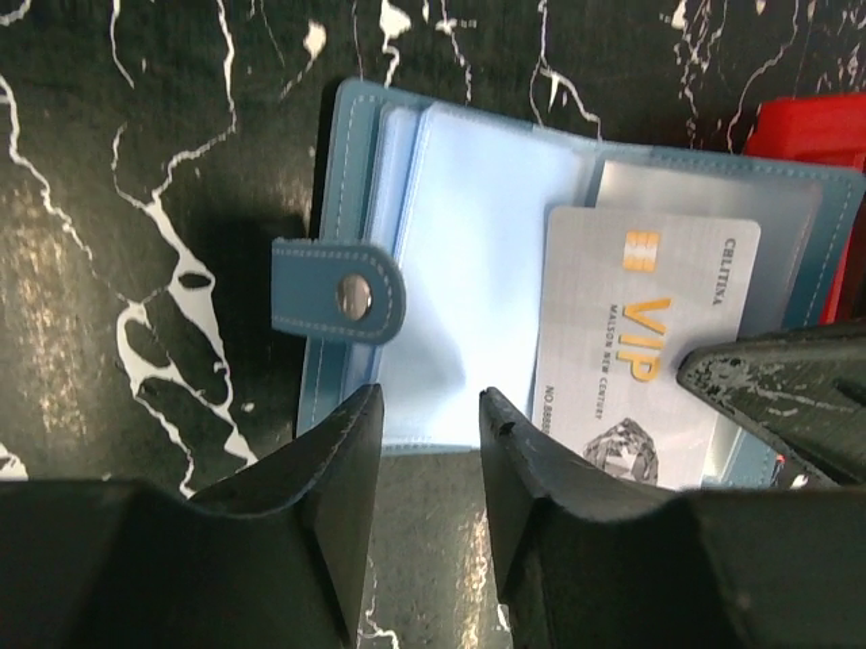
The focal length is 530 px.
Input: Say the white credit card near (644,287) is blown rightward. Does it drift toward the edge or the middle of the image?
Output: the edge
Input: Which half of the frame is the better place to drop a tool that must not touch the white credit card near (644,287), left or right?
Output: left
